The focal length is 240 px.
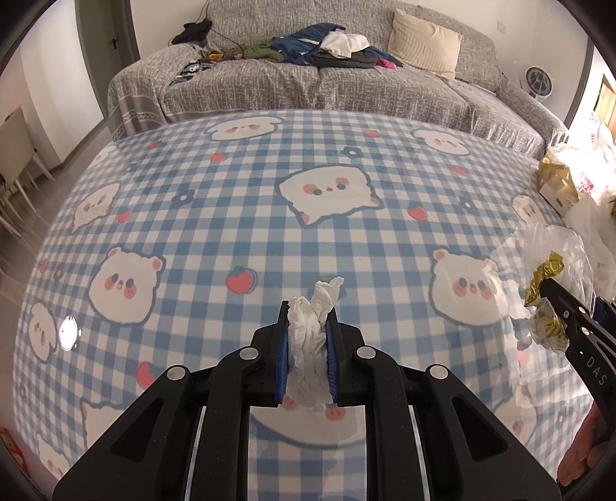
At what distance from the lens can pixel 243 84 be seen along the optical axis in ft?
2.242

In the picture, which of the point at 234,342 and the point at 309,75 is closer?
the point at 234,342

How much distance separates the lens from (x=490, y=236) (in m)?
0.220

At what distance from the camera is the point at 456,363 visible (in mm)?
150

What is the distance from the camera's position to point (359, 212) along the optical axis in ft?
0.756

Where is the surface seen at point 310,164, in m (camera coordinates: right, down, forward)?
(0.006, -0.107, 0.272)

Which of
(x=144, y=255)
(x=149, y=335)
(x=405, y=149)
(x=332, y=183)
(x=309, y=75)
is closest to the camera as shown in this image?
(x=149, y=335)

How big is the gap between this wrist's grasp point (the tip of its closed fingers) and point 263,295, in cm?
6.2

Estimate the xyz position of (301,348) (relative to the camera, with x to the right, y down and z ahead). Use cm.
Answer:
(-0.2, 4.0, 9.4)

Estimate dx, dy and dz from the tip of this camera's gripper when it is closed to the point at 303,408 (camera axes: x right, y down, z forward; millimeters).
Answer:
(-2, 72, 7)

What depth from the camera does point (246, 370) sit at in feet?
0.217

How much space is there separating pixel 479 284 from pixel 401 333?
0.345ft

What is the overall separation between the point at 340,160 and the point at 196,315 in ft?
0.775

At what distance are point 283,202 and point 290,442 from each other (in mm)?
212

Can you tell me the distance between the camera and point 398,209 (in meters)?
0.235

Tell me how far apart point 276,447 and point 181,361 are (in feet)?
0.312

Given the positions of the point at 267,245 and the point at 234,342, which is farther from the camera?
the point at 267,245

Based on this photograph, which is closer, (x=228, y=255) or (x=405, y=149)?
(x=228, y=255)

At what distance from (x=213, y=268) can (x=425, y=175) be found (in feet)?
0.899

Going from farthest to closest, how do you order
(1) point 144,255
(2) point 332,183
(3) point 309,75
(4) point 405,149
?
(3) point 309,75, (4) point 405,149, (2) point 332,183, (1) point 144,255

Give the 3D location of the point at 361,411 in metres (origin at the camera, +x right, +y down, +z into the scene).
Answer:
(0.039, 0.110, 0.136)

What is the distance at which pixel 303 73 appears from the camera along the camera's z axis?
0.680 m

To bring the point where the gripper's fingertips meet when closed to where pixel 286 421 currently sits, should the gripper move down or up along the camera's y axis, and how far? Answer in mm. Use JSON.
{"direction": "down", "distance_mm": 80}

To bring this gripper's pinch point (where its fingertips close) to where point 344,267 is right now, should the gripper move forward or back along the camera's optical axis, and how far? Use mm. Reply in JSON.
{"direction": "forward", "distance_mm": 67}

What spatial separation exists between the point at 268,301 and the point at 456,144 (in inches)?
16.08

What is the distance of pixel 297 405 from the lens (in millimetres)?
139

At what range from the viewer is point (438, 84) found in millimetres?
751
